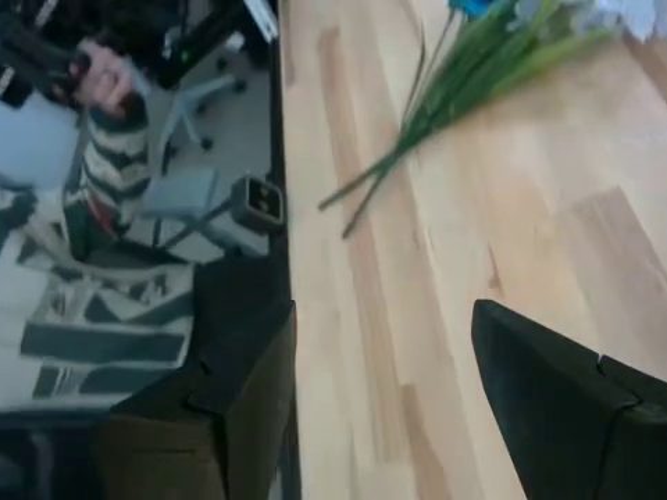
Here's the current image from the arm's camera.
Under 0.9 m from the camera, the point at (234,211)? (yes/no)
yes

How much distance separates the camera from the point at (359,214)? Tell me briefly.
From where the picture was taken, the point at (359,214) is about 0.404 m away.

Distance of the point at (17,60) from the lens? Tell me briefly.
From the lens, the point at (17,60) is about 0.652 m away.

